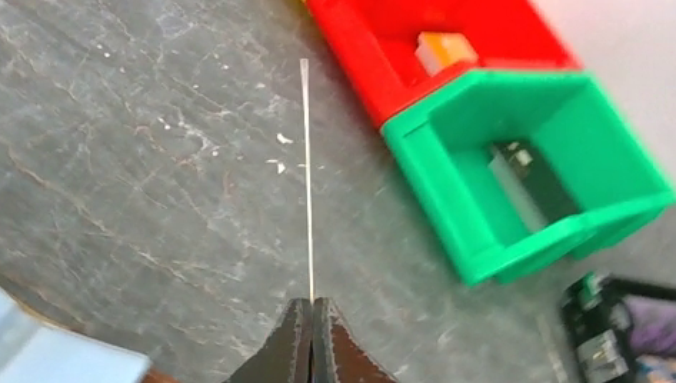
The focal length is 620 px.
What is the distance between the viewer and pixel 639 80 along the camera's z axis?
0.601 m

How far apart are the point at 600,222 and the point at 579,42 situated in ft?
1.007

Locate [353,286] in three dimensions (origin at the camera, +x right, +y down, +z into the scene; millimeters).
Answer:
(9, 56, 357)

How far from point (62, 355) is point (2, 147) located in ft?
0.406

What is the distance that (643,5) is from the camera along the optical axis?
57.4 cm

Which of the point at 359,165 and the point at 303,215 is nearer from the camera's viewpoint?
the point at 303,215

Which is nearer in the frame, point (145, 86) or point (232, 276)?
point (232, 276)

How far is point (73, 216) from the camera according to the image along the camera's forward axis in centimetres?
30.1

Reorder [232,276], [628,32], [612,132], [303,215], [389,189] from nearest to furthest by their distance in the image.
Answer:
[232,276]
[303,215]
[389,189]
[612,132]
[628,32]

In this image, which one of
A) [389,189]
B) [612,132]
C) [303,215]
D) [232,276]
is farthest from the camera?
[612,132]

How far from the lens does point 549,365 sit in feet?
1.288

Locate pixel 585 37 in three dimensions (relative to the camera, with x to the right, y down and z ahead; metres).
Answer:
(0.238, -0.147, 0.615)

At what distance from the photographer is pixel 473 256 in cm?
36.5

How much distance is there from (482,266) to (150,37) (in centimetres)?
25.3

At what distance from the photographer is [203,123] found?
37.9cm

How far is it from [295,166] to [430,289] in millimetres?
115

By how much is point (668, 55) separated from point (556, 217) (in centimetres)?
23.0

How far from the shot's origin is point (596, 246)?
44.7 cm

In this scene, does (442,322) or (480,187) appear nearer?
(442,322)

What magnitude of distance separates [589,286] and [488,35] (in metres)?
0.241

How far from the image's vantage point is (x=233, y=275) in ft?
1.062

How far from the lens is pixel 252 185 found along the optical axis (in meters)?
0.366

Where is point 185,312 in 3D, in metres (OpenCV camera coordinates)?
(-0.075, 0.060, 0.297)
